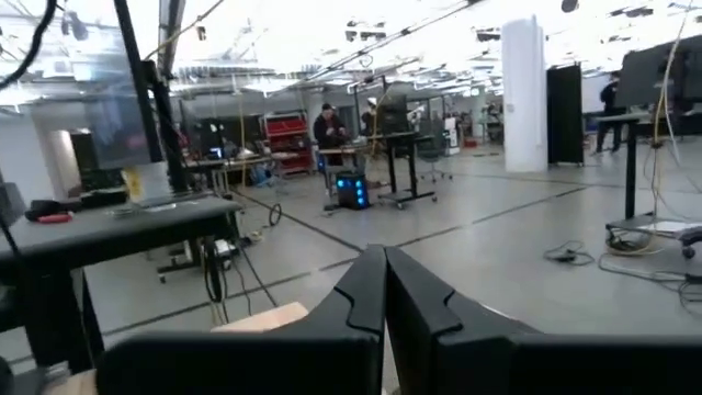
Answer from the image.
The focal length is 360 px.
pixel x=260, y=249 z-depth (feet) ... 12
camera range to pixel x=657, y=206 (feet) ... 10
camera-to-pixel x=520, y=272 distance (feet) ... 8
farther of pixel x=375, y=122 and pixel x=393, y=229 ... pixel x=375, y=122
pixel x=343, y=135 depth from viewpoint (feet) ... 18
